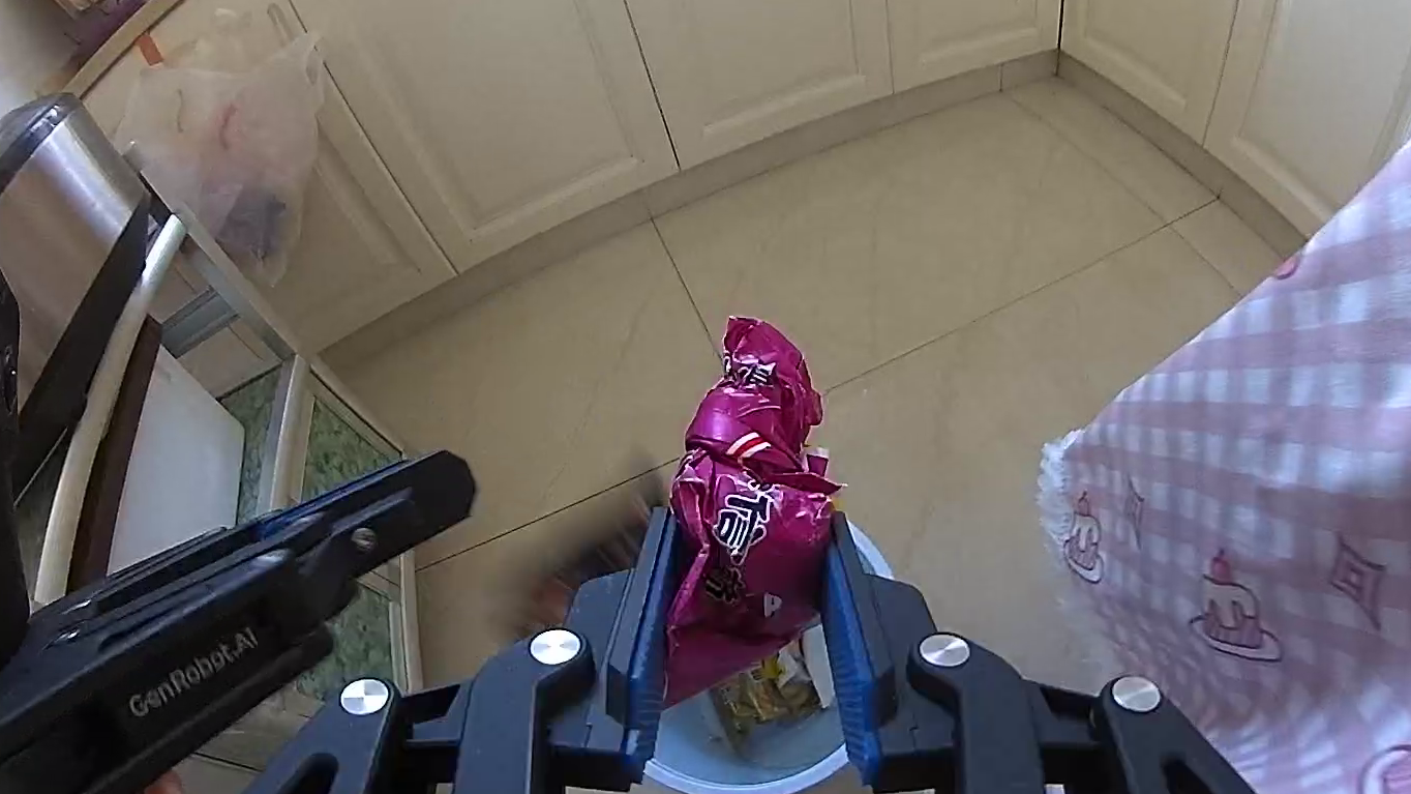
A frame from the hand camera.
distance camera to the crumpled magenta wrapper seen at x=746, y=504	109 millimeters
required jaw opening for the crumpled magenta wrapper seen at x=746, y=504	30 millimeters
